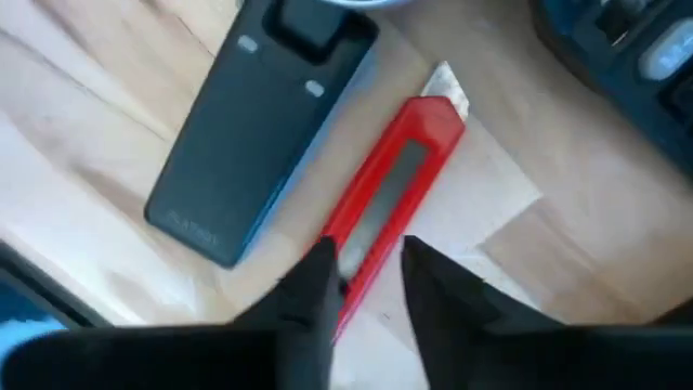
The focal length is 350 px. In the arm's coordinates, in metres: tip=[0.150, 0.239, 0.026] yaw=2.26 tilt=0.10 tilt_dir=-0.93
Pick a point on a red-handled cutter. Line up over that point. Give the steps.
Red-handled cutter: pixel (391, 183)
Spot straight below the gripper: (381, 218)
Gap right in the image: about 0.004 m
Gap up in the image: about 0.014 m
Image right, in the arm's axes = (cos(yaw), sin(yaw)) = (cos(2.26), sin(2.26)) = (-0.636, 0.772)
Image up, in the arm's axes = (-sin(yaw), cos(yaw)) = (-0.772, -0.636)
Move = gap right * image right + gap up * image up = 0.004 * (-0.636, 0.772) + 0.014 * (-0.772, -0.636) = (-0.013, -0.006) m
Goal = tip + move = (0.150, 0.239) + (-0.013, -0.006) = (0.137, 0.233) m
Distance to move = sqrt((-0.013)^2 + (-0.006)^2) = 0.014 m
Already lined up (within 0.02 m)? 0.014 < 0.02, so yes
